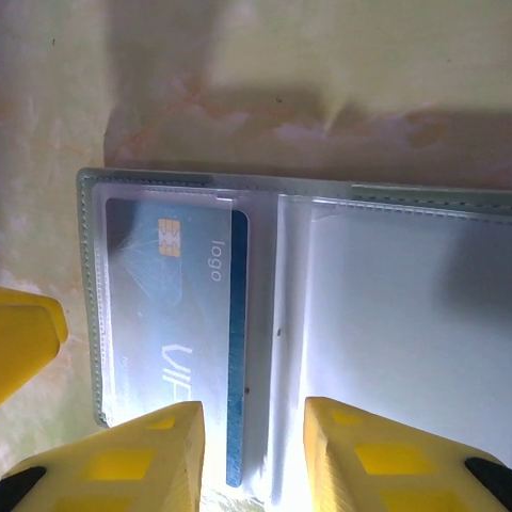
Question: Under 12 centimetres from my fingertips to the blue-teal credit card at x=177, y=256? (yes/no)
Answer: Yes

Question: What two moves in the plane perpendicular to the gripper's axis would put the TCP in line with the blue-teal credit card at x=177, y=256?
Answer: Left: 2.2 centimetres, then up: 2.2 centimetres

